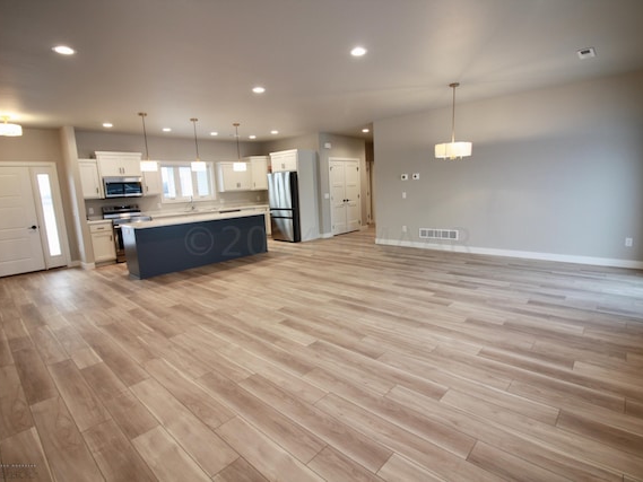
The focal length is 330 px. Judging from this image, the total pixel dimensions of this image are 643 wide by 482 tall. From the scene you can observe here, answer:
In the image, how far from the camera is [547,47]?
3488 mm

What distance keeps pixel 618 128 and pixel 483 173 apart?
1.93 m

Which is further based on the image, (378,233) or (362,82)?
(378,233)

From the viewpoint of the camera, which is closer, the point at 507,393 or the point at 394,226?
the point at 507,393

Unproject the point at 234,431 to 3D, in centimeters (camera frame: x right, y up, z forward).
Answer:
(-54, -119, 204)

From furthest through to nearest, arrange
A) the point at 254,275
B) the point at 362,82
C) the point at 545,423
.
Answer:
1. the point at 254,275
2. the point at 362,82
3. the point at 545,423

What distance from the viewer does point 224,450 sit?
1.89m

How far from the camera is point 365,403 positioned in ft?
7.30

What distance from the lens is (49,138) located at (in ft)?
22.0

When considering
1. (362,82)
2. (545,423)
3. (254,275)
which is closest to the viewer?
(545,423)

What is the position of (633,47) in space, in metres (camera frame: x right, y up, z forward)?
(3.51, 2.17, 3.58)

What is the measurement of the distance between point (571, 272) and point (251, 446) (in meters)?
5.09

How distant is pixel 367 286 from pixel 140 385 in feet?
9.82

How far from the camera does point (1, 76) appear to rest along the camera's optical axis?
366 cm

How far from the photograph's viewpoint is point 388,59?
362 centimetres

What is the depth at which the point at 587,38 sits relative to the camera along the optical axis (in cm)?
331

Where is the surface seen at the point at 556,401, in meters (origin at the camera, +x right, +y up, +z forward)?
(1.57, -1.07, 2.14)

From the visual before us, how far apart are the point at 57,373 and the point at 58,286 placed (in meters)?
3.47

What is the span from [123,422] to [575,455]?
2.70m

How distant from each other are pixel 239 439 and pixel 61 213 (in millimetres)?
7216

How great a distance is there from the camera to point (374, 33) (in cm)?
298

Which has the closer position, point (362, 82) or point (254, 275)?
point (362, 82)

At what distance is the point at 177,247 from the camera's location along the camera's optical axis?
6095 millimetres
